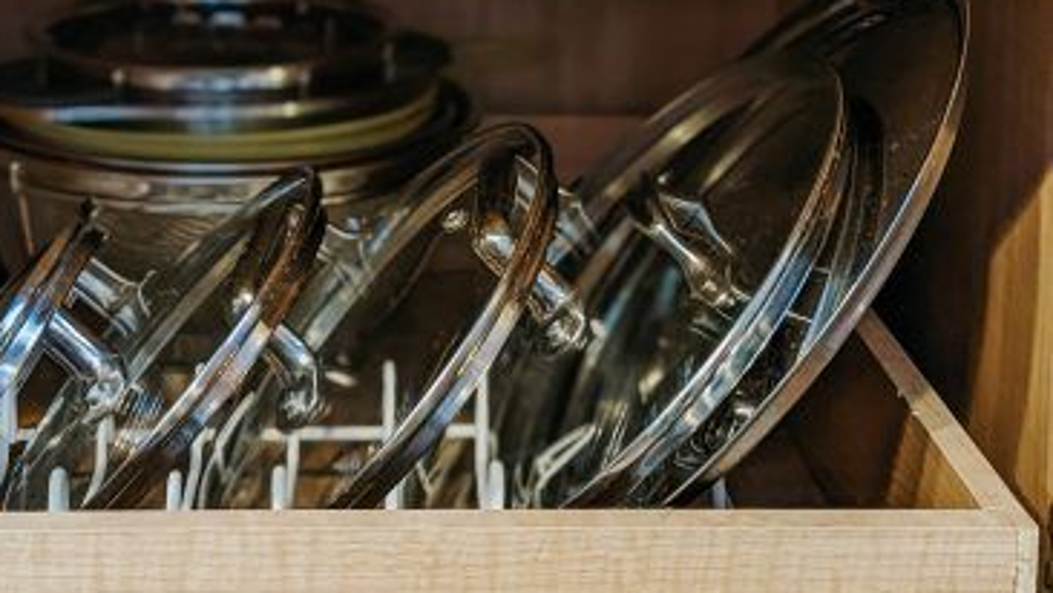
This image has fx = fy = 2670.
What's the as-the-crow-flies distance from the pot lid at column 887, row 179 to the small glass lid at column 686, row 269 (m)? 0.102
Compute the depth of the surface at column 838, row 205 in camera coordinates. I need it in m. 1.022
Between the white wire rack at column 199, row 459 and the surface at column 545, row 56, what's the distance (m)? 0.398
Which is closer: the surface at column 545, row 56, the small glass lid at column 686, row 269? small glass lid at column 686, row 269
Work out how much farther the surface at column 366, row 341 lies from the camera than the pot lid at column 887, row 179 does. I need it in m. 0.166
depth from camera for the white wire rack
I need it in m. 1.048
